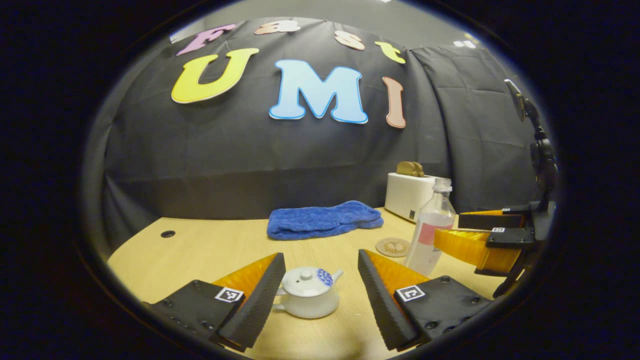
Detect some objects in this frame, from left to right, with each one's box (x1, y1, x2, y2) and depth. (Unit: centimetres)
- blue towel: [267, 200, 384, 240]; 41.3 cm
- blue letter M: [269, 60, 368, 124]; 52.5 cm
- white teapot: [273, 266, 344, 318]; 13.5 cm
- round wooden coaster: [376, 238, 410, 257]; 33.4 cm
- white toaster: [384, 172, 437, 222]; 50.4 cm

